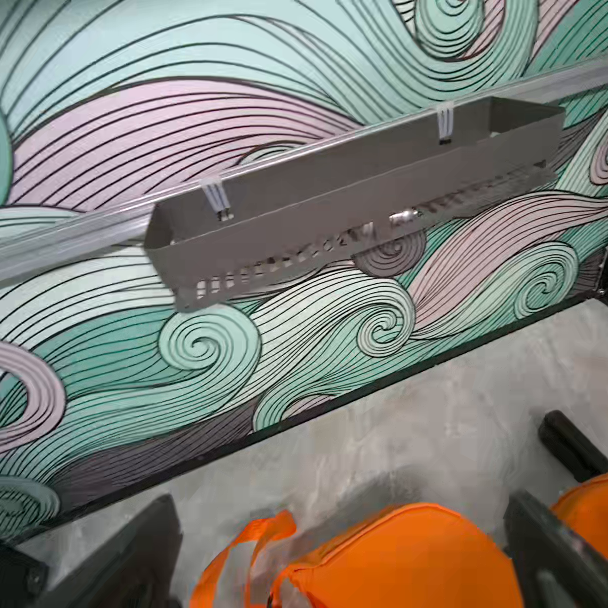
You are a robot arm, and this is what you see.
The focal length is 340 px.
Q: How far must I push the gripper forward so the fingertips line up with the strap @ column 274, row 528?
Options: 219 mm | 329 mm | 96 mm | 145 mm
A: 219 mm
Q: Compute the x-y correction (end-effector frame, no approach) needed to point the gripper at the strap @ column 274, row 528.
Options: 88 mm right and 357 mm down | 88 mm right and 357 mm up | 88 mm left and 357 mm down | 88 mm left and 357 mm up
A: 88 mm left and 357 mm down
